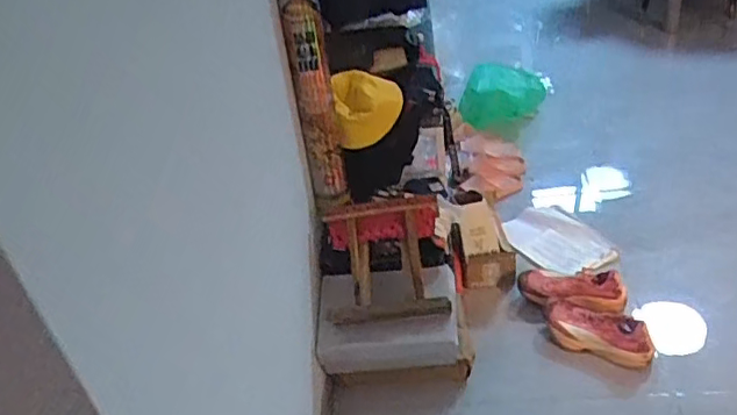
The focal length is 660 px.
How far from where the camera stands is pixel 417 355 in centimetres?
147.4

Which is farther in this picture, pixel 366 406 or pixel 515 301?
pixel 515 301

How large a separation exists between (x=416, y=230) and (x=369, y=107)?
1.018ft

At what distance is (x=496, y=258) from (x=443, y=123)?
38.5cm

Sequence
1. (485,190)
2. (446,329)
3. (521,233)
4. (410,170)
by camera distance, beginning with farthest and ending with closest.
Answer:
1. (485,190)
2. (521,233)
3. (410,170)
4. (446,329)

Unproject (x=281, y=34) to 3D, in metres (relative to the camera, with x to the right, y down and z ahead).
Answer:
(-0.181, -0.363, 1.385)

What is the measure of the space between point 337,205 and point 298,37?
0.38 meters

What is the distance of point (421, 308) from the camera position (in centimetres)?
138.8

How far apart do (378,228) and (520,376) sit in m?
0.48

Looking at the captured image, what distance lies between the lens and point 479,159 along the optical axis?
2.10 metres

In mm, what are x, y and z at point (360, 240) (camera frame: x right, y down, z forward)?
(-17, 74, 1510)

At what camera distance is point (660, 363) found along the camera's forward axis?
1.49 metres

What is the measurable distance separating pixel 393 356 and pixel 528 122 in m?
1.36

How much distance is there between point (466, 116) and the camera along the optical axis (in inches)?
99.82

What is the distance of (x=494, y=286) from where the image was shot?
1.76m

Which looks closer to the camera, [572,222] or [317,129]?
[317,129]

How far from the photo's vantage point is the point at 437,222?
1546mm

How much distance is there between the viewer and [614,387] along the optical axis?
1493mm

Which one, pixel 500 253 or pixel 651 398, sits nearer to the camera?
pixel 651 398

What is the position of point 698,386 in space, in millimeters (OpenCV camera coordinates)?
(727, 395, 1460)

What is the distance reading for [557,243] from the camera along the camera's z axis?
6.076 ft

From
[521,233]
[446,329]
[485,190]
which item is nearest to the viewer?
[446,329]

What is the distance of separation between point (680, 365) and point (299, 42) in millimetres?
1116
